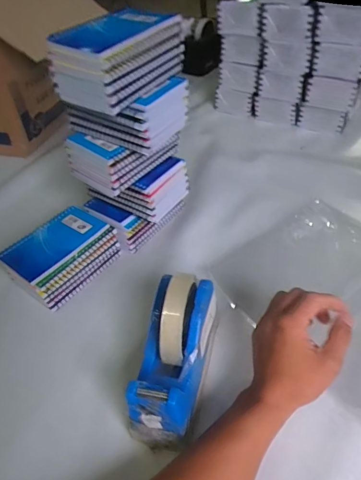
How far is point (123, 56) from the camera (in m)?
0.39
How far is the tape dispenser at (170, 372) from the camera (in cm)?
36.4
